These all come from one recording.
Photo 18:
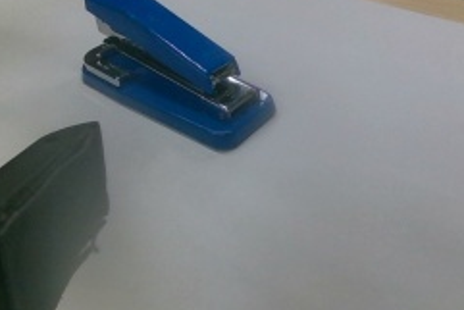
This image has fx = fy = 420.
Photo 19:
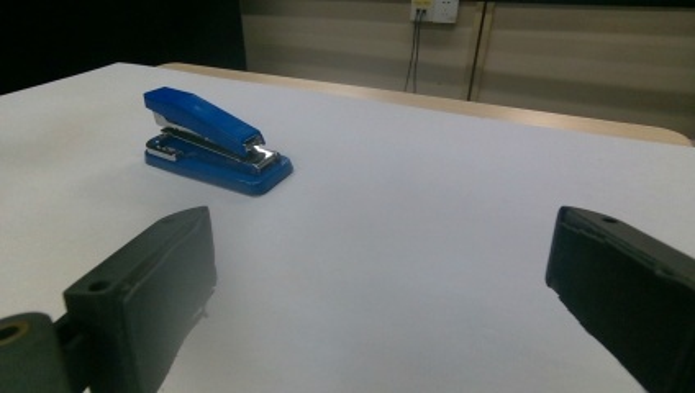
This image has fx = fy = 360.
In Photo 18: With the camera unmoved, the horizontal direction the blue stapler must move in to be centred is right.
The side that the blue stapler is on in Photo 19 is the left.
